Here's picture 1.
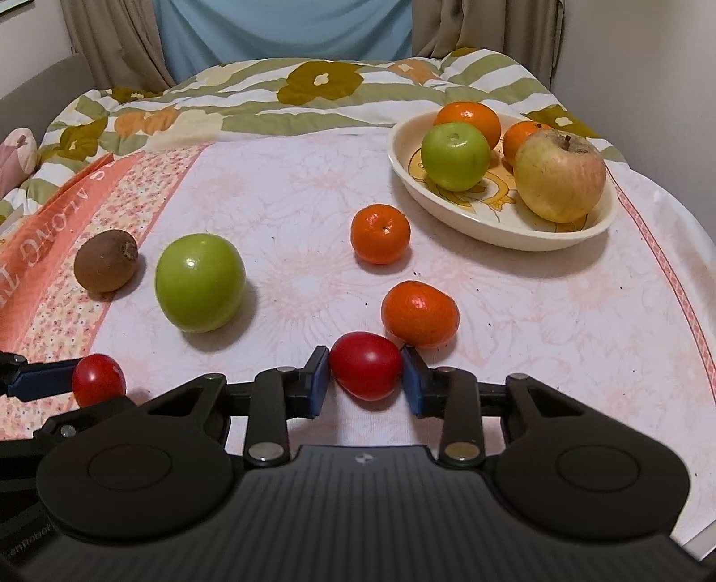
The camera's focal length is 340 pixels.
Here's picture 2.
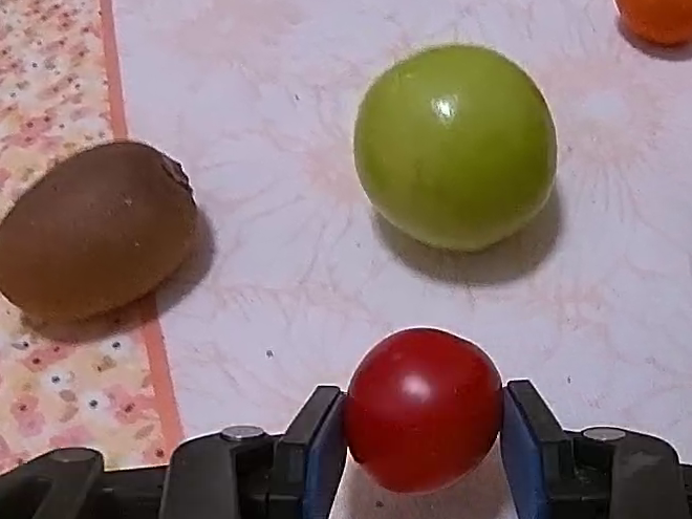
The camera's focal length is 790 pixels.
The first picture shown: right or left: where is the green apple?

Left

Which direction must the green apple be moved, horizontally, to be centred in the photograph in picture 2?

Left

